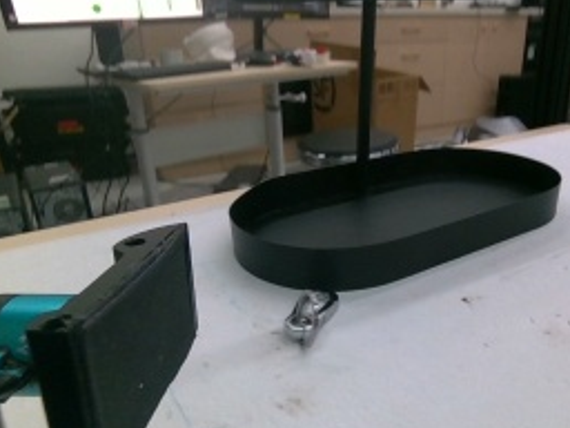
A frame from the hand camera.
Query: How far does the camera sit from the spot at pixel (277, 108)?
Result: 206.6cm
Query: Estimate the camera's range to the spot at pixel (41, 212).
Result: 158.0cm
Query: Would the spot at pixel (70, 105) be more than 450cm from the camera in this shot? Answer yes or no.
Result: no
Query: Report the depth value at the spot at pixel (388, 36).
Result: 278.4cm
